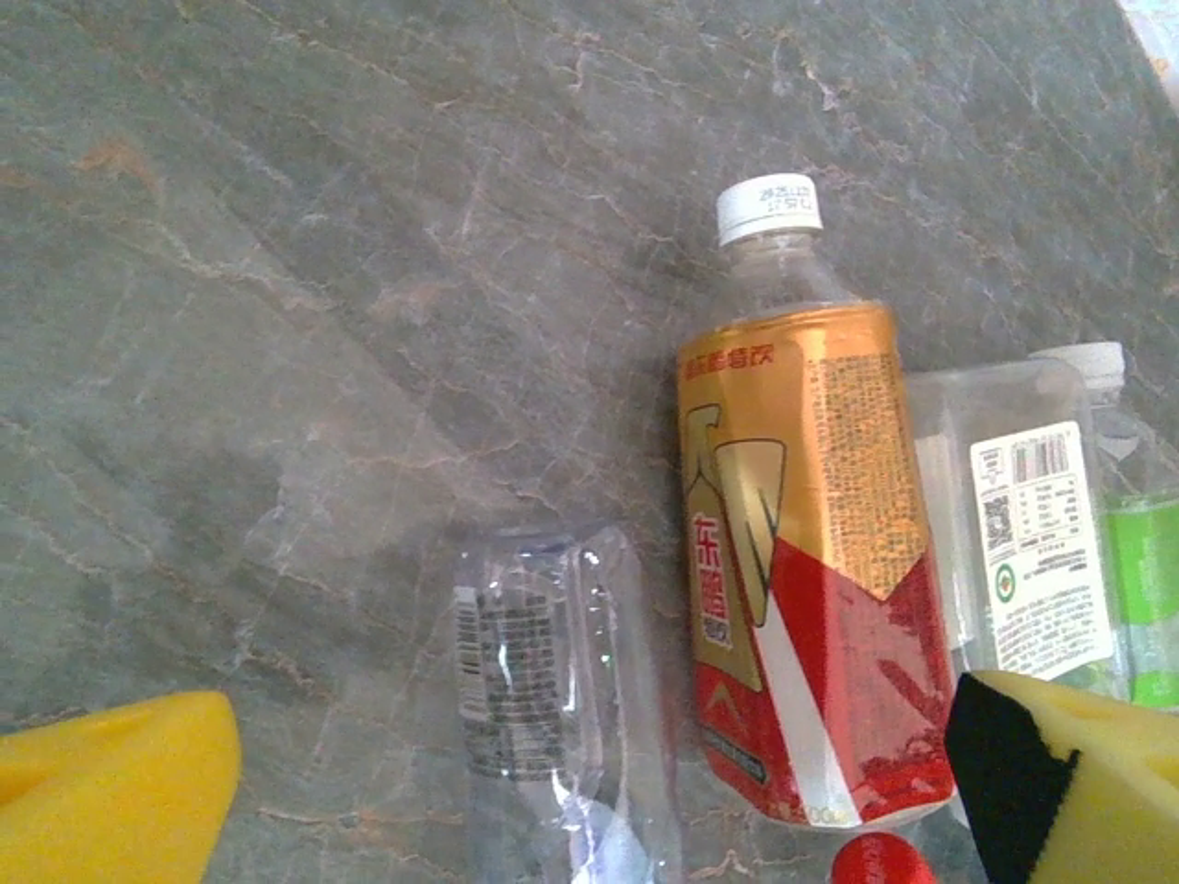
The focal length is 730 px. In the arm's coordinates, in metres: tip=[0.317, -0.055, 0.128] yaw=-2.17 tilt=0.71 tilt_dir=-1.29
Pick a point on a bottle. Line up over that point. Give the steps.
Bottle: pixel (824, 689)
Where the gripper would land: (386, 602)
Gap right in the picture ≈ 0.099 m
Gap up in the picture ≈ -0.022 m
Picture right, in the arm's axes = (cos(yaw), sin(yaw)) = (cos(-2.17), sin(-2.17)) = (-0.564, -0.826)
Picture up, in the arm's axes = (-sin(yaw), cos(yaw)) = (0.826, -0.564)
Move = gap right × picture right + gap up × picture up = 0.099 × (-0.564, -0.826) + (-0.022) × (0.826, -0.564) = (-0.074, -0.069) m
New position = tip + move = (0.317, -0.055) + (-0.074, -0.069) = (0.243, -0.124) m
Length of the move = √((-0.074)² + (-0.069)²) = 0.101 m
Lined up already (within 0.02 m)? 0.101 ≥ 0.02, so no
